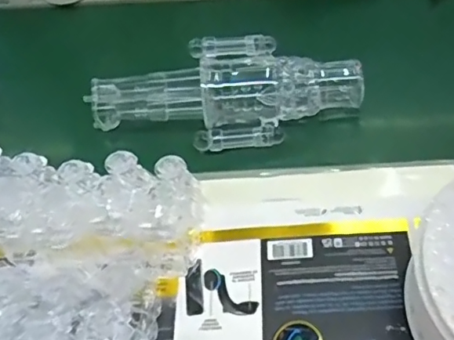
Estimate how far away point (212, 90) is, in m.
0.555
